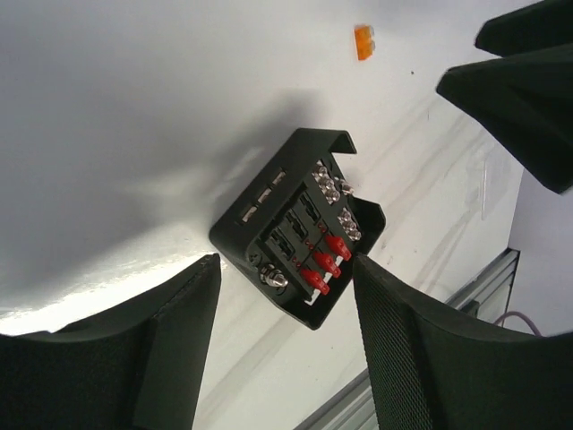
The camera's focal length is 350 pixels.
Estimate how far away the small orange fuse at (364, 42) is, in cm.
21.2
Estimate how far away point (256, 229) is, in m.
0.162
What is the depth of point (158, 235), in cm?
16.2
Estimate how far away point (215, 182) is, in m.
0.176
